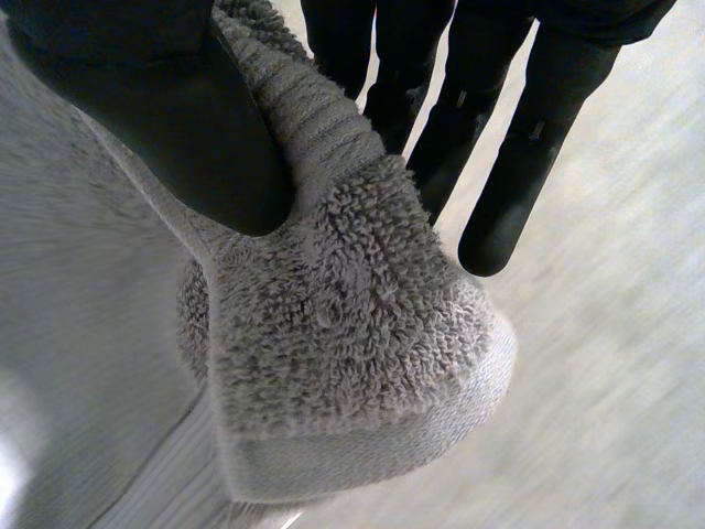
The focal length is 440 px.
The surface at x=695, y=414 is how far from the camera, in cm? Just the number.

44.1

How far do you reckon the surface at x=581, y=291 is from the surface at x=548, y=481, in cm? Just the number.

20.3

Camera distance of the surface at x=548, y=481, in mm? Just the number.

433

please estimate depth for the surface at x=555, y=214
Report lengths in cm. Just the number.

51.1

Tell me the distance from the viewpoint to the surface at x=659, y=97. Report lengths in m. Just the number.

0.544

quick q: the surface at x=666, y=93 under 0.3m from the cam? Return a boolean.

false

